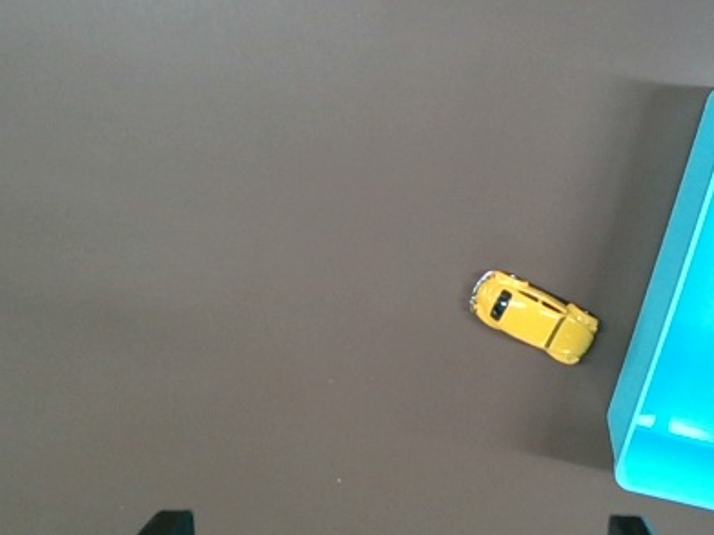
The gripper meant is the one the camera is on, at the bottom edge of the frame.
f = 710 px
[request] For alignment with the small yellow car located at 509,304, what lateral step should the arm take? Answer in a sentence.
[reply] Measured sideways from the fingers, the position of the small yellow car located at 509,304 is 60 millimeters right.
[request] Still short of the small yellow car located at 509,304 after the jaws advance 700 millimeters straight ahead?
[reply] No.
